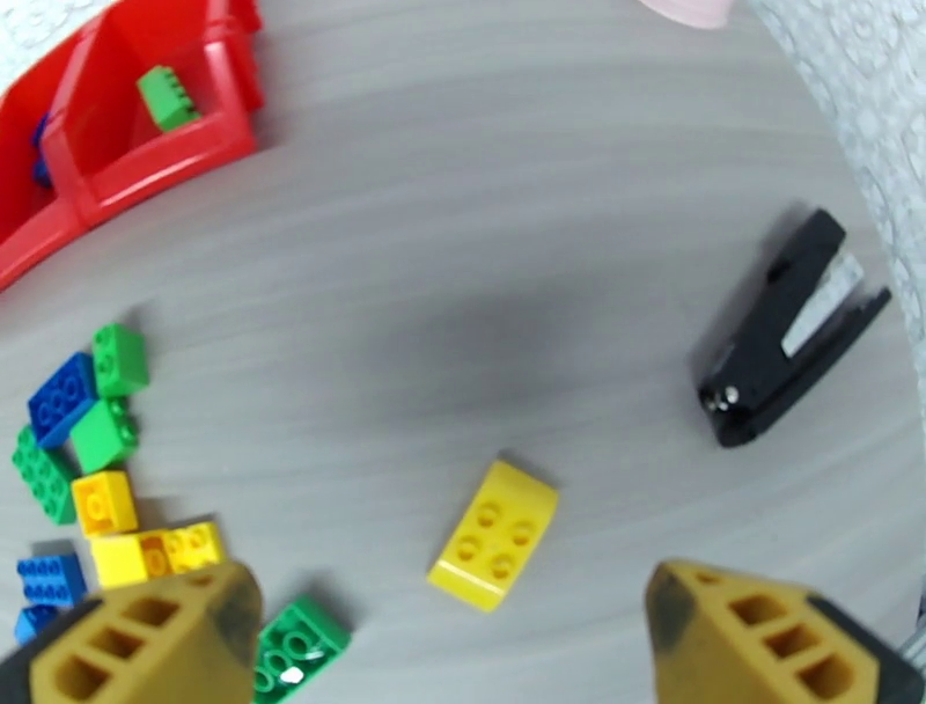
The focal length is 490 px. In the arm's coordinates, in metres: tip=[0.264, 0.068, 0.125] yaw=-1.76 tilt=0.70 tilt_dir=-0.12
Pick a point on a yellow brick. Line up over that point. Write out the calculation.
Yellow brick: pixel (497, 536)
Where the gripper would land: (481, 533)
Gap right in the picture ≈ 0.006 m
Gap up in the picture ≈ -0.002 m
Picture right, in the arm's axes = (cos(yaw), sin(yaw)) = (cos(-1.76), sin(-1.76)) = (-0.188, -0.982)
Picture up, in the arm's axes = (-sin(yaw), cos(yaw)) = (0.982, -0.188)
Move = gap right × picture right + gap up × picture up = 0.006 × (-0.188, -0.982) + (-0.002) × (0.982, -0.188) = (-0.003, -0.006) m
New position = tip + move = (0.264, 0.068) + (-0.003, -0.006) = (0.261, 0.062) m
Distance to move = √((-0.003)² + (-0.006)²) = 0.007 m
Lined up before the move (within 0.02 m)? 0.007 < 0.02, so yes
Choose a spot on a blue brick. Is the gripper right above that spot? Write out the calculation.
Blue brick: pixel (65, 397)
Where the gripper would land: (481, 533)
Gap right in the picture ≈ -0.234 m
Gap up in the picture ≈ 0.050 m
Picture right, in the arm's axes = (cos(yaw), sin(yaw)) = (cos(-1.76), sin(-1.76)) = (-0.188, -0.982)
Picture up, in the arm's axes = (-sin(yaw), cos(yaw)) = (0.982, -0.188)
Move = gap right × picture right + gap up × picture up = -0.234 × (-0.188, -0.982) + 0.050 × (0.982, -0.188) = (0.093, 0.220) m
New position = tip + move = (0.264, 0.068) + (0.093, 0.220) = (0.357, 0.288) m
Distance to move = √(0.093² + 0.220²) = 0.239 m
Lined up (within 0.02 m)? 0.239 ≥ 0.02, so no
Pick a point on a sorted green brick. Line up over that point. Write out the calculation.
Sorted green brick: pixel (171, 108)
Where the gripper would land: (481, 533)
Gap right in the picture ≈ -0.176 m
Gap up in the picture ≈ 0.219 m
Picture right, in the arm's axes = (cos(yaw), sin(yaw)) = (cos(-1.76), sin(-1.76)) = (-0.188, -0.982)
Picture up, in the arm's axes = (-sin(yaw), cos(yaw)) = (0.982, -0.188)
Move = gap right × picture right + gap up × picture up = -0.176 × (-0.188, -0.982) + 0.219 × (0.982, -0.188) = (0.248, 0.132) m
New position = tip + move = (0.264, 0.068) + (0.248, 0.132) = (0.512, 0.200) m
Distance to move = √(0.248² + 0.132²) = 0.281 m
Lined up before the move (within 0.02 m)? 0.281 ≥ 0.02, so no
